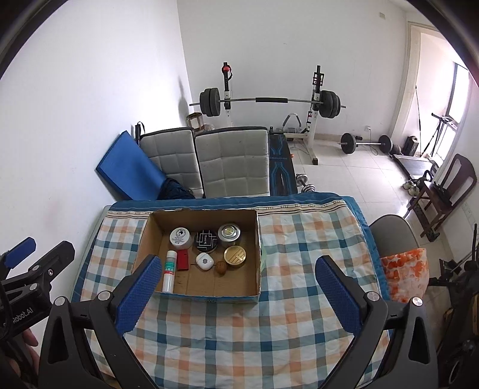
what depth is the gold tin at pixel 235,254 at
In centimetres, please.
It's roughly 51.9 centimetres from the lens.
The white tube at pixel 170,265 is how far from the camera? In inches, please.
The depth is 19.7 inches.
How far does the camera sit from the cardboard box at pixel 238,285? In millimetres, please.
It's 485 millimetres away.
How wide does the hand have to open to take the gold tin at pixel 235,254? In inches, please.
I'd put it at 2.5 inches.
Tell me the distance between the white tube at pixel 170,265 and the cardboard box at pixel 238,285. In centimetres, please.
I get 20.8 centimetres.
